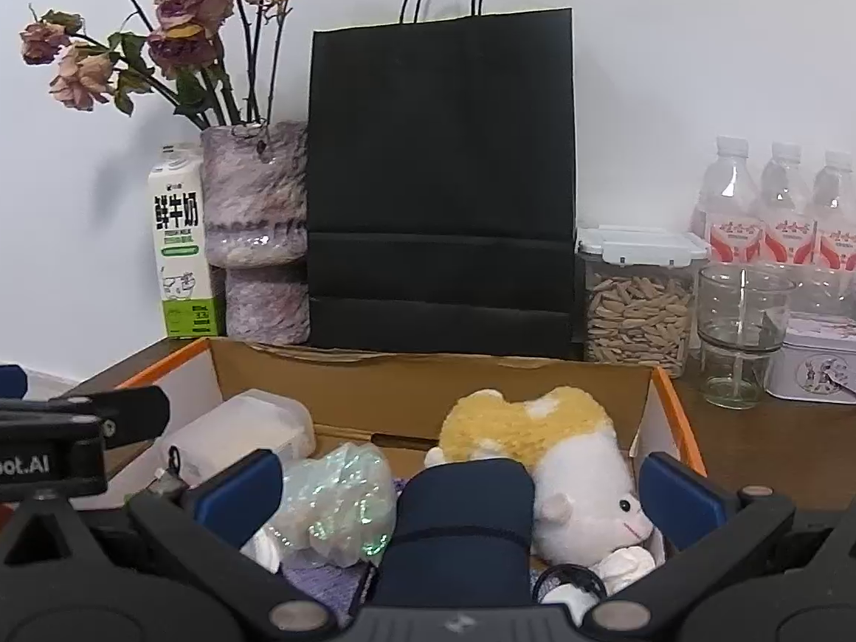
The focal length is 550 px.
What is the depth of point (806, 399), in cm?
42.8
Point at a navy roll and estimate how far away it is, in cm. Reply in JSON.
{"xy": [461, 519], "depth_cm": 24.3}
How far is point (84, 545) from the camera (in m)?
0.061
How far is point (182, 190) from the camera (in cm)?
56.1
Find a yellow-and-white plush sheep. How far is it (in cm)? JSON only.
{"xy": [573, 471], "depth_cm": 26.9}
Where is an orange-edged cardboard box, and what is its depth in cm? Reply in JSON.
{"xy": [431, 387], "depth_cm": 36.8}
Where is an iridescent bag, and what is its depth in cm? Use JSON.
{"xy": [335, 501], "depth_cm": 23.4}
